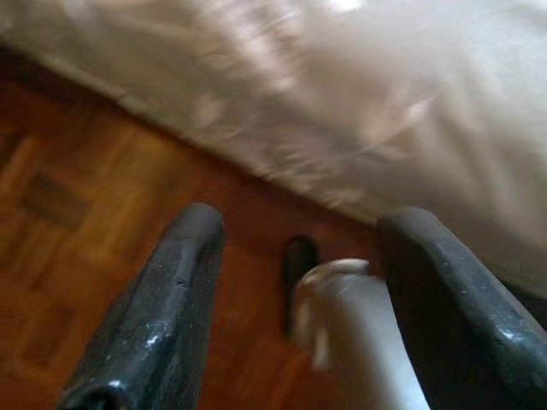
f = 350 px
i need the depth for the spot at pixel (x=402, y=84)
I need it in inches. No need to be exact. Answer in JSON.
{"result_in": 10}
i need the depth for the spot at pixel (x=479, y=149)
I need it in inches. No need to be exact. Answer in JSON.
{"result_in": 10}
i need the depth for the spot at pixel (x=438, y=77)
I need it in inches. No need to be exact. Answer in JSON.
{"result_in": 10}
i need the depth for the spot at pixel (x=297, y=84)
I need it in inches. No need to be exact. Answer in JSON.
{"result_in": 11}
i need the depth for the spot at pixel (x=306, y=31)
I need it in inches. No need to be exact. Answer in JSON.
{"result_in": 10}
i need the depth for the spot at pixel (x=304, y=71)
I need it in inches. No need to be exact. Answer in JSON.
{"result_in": 11}
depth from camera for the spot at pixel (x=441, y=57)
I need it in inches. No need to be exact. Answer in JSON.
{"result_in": 10}
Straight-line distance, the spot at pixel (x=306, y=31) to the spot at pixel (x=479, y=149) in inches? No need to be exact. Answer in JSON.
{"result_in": 6}
